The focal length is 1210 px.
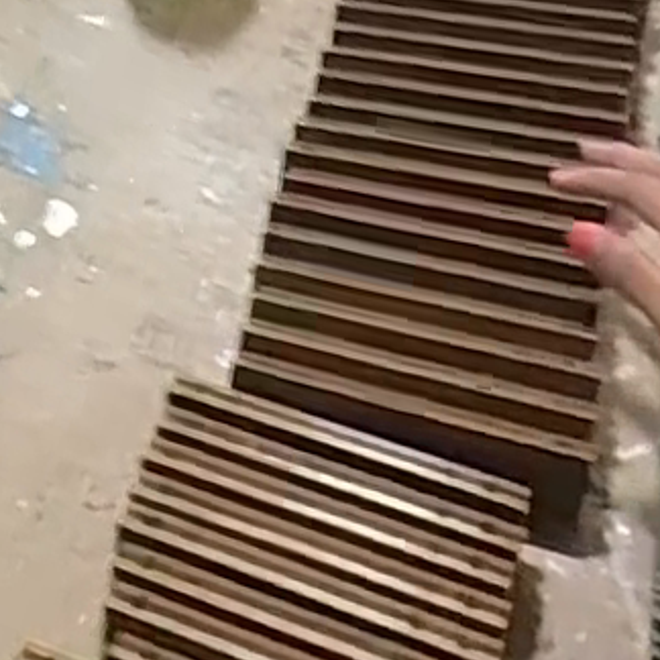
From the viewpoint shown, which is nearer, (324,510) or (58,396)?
(324,510)

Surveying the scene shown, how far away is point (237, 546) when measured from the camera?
546mm

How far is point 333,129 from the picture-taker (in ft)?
2.242

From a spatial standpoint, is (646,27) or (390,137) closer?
(390,137)

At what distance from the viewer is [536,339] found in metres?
0.602

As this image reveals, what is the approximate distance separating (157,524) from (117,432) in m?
0.083

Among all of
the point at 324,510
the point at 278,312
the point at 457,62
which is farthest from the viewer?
the point at 457,62

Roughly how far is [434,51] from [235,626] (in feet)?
1.165

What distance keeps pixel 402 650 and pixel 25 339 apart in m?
0.269

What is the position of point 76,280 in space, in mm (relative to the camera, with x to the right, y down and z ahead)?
(-144, -28, 680)

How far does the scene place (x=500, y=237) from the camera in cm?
63.0

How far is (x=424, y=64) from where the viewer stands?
70.5cm

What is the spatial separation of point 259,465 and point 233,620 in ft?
0.237

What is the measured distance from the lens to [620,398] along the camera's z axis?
616 mm

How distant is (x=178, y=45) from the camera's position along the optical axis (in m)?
0.782

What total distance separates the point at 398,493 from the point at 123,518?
0.408 feet

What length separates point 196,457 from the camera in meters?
0.571

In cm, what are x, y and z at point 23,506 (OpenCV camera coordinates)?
(-15.3, 8.8, 60.6)

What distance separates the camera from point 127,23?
31.25 inches

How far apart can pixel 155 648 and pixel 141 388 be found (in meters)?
0.154

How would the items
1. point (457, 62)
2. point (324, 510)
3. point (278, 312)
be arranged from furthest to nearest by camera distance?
point (457, 62), point (278, 312), point (324, 510)

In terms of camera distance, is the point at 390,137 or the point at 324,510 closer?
the point at 324,510

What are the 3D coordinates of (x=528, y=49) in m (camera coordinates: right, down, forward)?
(0.116, -0.164, 0.709)
